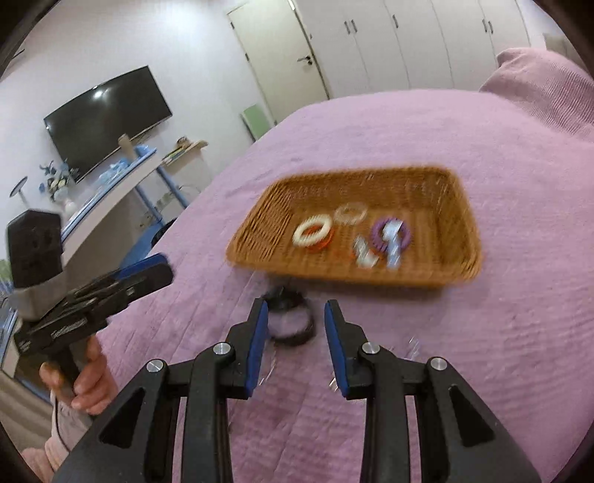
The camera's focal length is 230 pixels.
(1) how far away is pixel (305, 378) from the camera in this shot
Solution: 7.8in or so.
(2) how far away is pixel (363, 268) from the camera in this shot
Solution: 7.7in or so.
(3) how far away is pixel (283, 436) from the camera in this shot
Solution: 6.3in or so.
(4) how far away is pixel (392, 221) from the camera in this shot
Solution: 10.4in or so.
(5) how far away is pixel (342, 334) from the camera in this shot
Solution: 3.6in or so.
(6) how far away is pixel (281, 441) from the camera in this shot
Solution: 6.1in or so.
